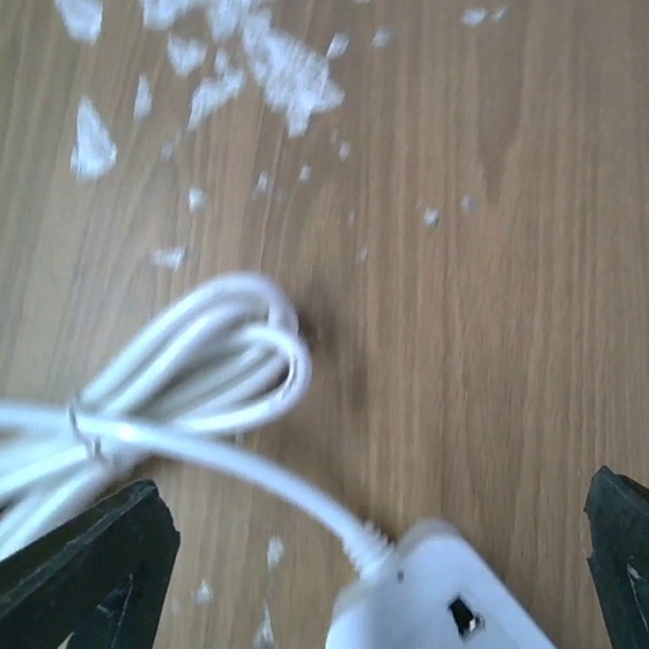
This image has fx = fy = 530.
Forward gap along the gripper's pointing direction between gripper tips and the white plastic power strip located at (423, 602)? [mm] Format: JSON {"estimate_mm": 21}
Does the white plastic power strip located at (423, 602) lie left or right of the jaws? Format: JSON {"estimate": "right"}
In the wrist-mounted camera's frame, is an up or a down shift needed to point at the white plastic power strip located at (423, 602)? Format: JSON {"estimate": "down"}
